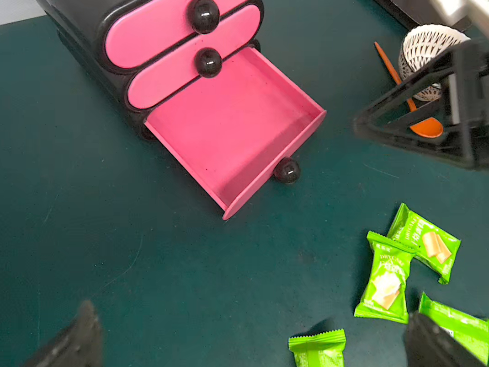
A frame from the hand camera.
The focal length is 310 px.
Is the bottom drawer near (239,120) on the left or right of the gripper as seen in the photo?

left

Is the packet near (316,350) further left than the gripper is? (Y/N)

N

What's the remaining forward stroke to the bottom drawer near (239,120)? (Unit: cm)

30.7cm

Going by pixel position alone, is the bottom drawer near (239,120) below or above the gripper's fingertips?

above

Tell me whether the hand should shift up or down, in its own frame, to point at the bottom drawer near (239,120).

down

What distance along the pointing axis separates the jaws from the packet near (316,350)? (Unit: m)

0.115m

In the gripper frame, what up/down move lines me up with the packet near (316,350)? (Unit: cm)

18.9cm down

